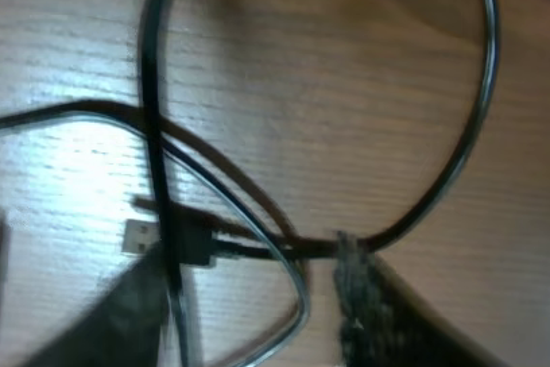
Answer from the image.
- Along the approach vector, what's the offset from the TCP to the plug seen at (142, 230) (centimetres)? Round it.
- about 6 cm
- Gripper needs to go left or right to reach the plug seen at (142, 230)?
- left
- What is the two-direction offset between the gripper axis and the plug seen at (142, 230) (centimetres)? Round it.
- left: 4 cm; down: 3 cm
